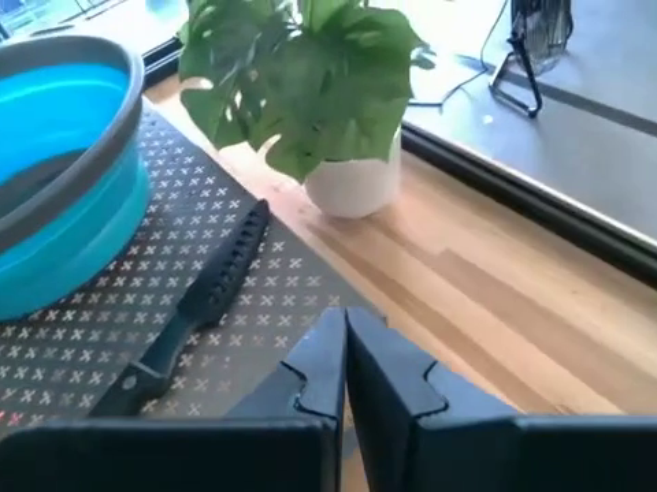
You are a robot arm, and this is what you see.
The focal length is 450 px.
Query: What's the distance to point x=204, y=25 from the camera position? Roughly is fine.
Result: It's 0.29 m away.
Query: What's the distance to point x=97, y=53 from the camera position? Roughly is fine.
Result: It's 0.26 m away.
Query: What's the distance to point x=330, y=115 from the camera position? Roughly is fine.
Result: It's 0.27 m away.
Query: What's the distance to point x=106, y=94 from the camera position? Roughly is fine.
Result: It's 0.27 m away.
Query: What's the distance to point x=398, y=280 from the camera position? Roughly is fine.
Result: It's 0.38 m away.
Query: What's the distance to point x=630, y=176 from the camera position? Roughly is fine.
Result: It's 1.50 m away.
